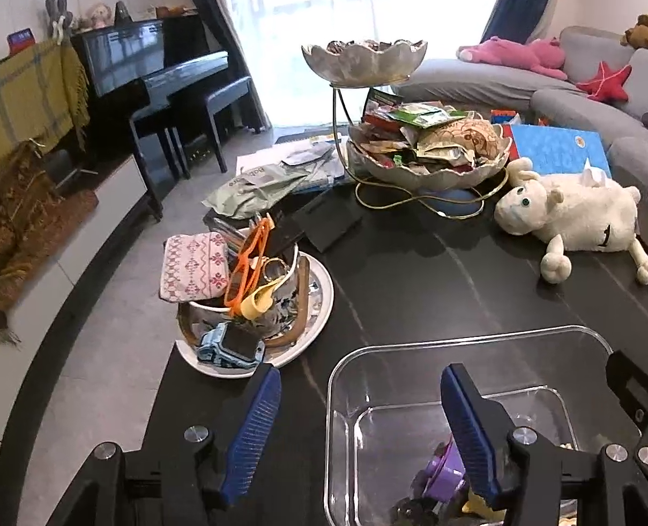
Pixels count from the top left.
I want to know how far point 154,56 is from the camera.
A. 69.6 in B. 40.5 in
A. 69.6 in
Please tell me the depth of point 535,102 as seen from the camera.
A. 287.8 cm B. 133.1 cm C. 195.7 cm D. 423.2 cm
B. 133.1 cm
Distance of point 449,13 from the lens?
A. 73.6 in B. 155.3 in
A. 73.6 in
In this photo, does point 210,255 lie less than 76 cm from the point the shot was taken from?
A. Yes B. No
A. Yes
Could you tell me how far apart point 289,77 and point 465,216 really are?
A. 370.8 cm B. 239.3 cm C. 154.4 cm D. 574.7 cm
B. 239.3 cm
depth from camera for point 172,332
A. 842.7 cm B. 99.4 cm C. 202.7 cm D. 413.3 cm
B. 99.4 cm
